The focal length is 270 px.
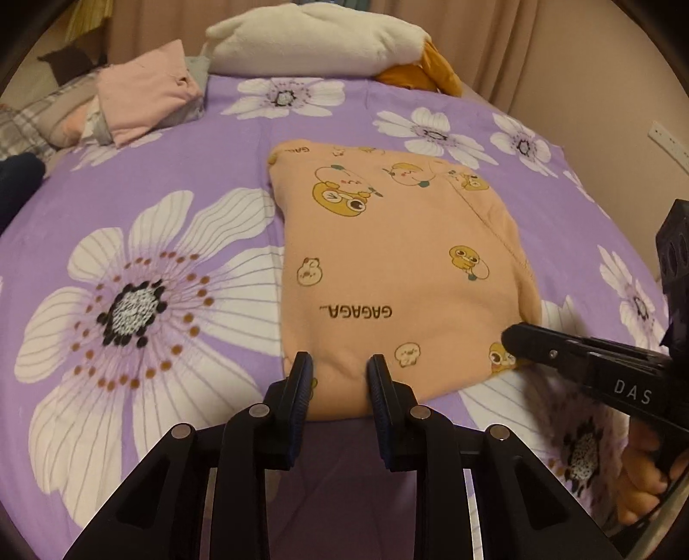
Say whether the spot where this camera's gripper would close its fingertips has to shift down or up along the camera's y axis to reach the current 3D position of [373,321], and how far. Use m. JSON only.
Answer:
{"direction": "up", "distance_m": 0.023}

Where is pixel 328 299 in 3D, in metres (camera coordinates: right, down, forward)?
(-0.006, 0.002, 0.118)

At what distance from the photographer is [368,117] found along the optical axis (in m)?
0.361

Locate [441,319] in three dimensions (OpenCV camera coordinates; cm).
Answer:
(4.7, 1.2, 12.1)

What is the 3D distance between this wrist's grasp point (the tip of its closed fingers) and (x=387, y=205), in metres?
0.096

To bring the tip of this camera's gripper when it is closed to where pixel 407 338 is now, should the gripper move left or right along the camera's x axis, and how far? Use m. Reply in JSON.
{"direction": "right", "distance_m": 0.029}

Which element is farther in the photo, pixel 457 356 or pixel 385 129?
pixel 385 129

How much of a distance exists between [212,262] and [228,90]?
18.23 inches

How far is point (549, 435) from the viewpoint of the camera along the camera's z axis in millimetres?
99

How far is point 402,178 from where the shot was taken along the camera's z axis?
17.7 centimetres

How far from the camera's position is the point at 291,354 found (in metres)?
0.112

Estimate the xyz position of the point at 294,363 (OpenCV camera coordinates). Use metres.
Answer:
(-0.019, 0.027, 0.101)

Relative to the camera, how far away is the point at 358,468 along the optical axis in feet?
0.289

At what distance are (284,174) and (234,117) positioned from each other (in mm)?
271

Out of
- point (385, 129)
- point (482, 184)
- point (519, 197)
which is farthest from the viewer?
point (385, 129)

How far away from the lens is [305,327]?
116mm

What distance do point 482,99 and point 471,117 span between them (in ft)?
1.979

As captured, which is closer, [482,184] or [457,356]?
[457,356]

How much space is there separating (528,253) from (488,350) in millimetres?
135

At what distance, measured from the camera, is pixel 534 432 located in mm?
100

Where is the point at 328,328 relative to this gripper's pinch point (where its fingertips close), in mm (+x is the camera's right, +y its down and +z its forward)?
(-6, -20, -18)

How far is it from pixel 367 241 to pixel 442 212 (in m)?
0.061

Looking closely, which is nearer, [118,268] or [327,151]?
[118,268]

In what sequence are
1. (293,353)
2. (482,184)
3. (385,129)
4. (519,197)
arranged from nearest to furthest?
(293,353) → (482,184) → (519,197) → (385,129)

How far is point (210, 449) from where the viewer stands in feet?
0.203

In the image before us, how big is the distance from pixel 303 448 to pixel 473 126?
24.15 inches

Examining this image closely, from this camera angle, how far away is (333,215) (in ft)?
0.471
